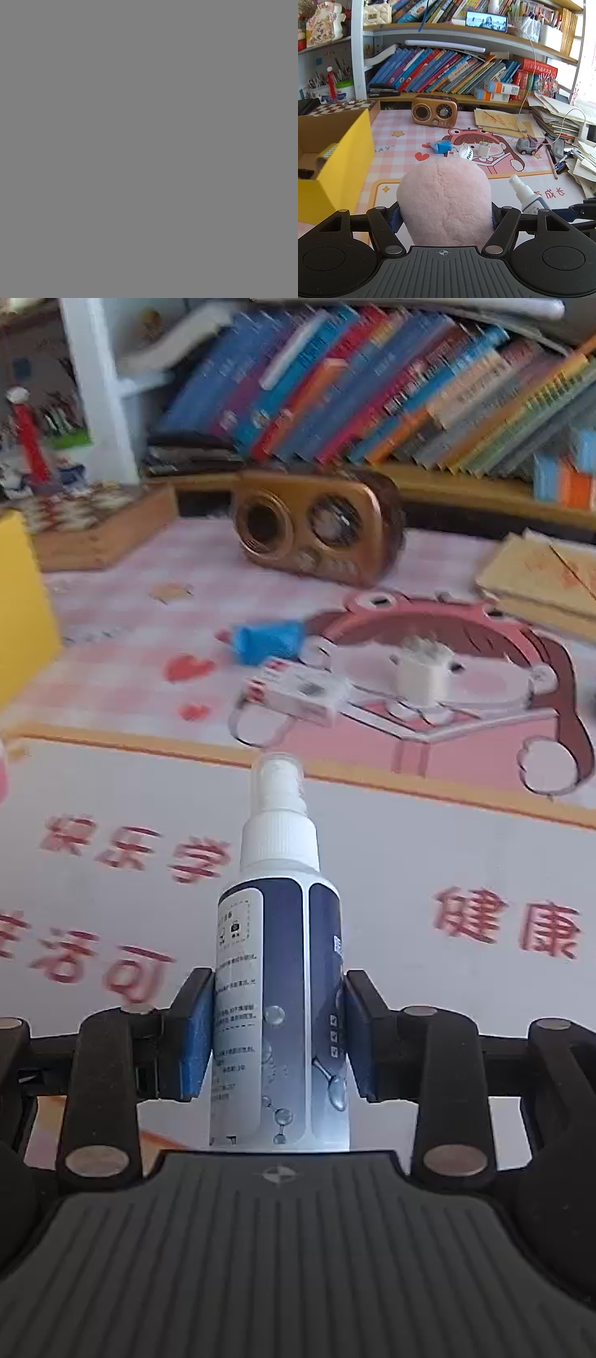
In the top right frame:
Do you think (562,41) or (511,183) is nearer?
(511,183)

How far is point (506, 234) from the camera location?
0.221 feet

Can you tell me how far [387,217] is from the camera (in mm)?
94

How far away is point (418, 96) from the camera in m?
0.488

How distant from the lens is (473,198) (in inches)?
4.11

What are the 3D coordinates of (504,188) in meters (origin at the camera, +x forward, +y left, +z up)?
(0.331, -0.117, -0.081)

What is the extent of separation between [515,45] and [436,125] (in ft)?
1.687

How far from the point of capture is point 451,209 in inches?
3.96

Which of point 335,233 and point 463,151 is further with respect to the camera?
point 463,151

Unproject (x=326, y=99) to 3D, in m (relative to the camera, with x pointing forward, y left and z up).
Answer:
(0.635, 0.564, 0.243)

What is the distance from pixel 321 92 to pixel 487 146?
0.802 meters

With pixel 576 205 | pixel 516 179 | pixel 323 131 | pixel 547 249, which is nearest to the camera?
pixel 547 249

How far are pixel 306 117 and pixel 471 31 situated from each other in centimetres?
58.3

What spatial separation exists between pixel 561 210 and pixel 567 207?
171 millimetres

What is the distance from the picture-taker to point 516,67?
63.7 centimetres

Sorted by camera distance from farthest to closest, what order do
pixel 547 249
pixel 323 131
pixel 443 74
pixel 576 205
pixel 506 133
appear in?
1. pixel 443 74
2. pixel 506 133
3. pixel 323 131
4. pixel 576 205
5. pixel 547 249

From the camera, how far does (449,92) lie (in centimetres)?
69.5

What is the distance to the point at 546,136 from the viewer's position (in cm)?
54.6

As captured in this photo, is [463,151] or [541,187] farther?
[463,151]

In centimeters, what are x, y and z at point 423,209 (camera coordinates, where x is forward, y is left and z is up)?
(10.3, 1.5, -3.9)

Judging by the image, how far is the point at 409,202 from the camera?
108mm

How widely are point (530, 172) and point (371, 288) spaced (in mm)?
414

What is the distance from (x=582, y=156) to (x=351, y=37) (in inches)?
32.63
